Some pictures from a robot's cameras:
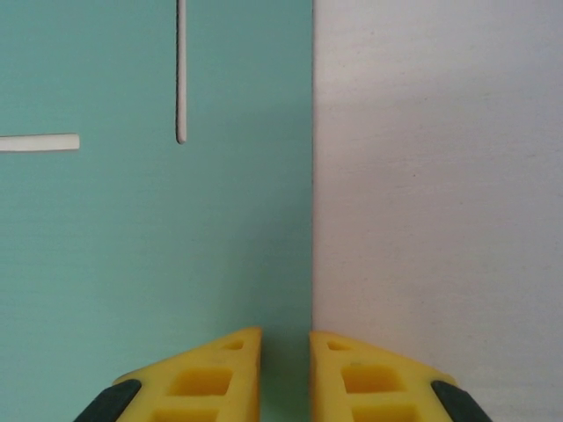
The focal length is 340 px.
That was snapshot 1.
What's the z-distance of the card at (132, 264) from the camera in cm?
8.9cm
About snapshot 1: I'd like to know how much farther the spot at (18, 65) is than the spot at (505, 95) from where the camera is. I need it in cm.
2.0cm
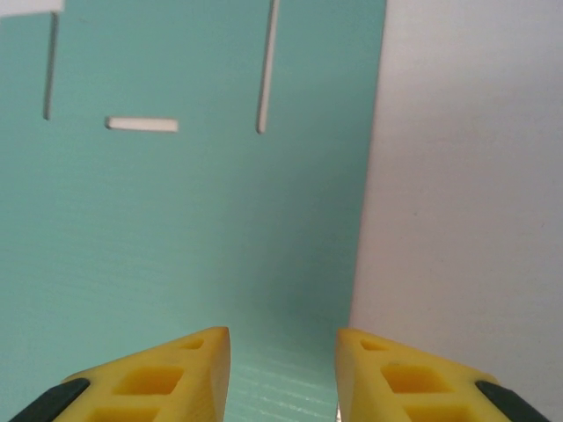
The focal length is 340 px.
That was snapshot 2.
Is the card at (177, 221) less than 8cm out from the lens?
no
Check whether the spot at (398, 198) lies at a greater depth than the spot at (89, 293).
no
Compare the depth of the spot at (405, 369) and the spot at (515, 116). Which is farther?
the spot at (515, 116)
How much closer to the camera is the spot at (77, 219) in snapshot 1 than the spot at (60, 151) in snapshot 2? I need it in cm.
5.9cm
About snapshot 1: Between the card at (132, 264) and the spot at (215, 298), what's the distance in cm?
2.4cm
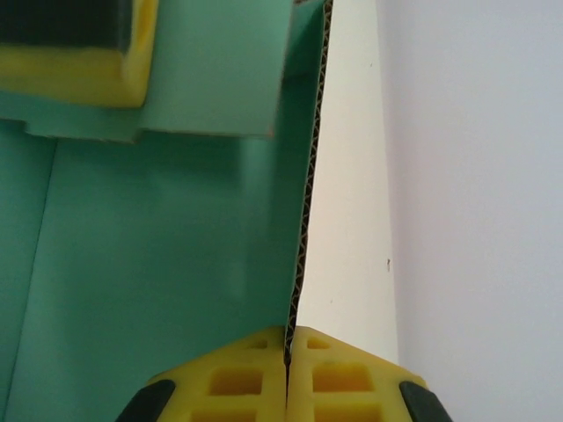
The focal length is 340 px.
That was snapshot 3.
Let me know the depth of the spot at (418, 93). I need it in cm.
46.4cm
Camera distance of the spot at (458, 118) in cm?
44.4cm
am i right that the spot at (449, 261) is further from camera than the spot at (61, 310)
yes
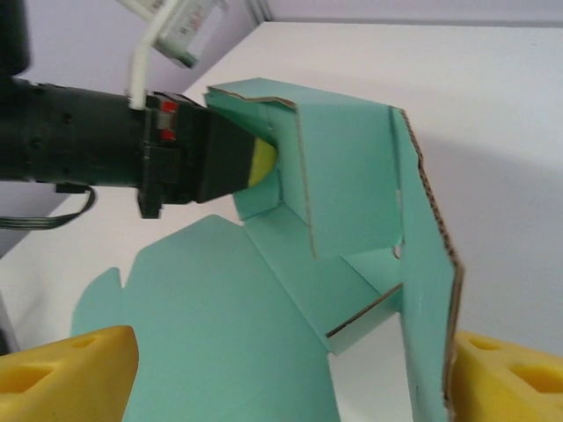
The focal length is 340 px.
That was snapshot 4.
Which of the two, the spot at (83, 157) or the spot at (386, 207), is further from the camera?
the spot at (83, 157)
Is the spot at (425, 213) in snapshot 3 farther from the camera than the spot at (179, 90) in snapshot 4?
no
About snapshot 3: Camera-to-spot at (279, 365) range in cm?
6.9cm
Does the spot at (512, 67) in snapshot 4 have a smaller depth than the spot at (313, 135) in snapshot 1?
no
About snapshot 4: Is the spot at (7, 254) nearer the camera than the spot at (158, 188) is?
no
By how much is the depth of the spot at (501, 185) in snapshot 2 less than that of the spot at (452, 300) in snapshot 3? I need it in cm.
42.3cm
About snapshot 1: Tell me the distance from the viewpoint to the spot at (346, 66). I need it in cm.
8.6cm
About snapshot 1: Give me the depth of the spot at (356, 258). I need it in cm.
8.6cm
